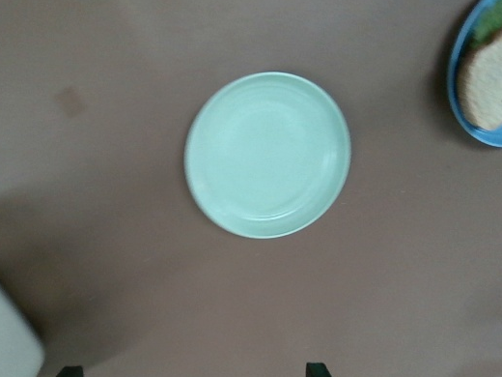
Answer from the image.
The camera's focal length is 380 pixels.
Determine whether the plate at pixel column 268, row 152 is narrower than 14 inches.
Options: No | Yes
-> Yes
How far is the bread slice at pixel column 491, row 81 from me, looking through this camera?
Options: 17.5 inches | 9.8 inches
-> 17.5 inches
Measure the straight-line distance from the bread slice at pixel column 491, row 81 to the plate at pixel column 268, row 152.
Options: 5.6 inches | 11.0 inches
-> 11.0 inches
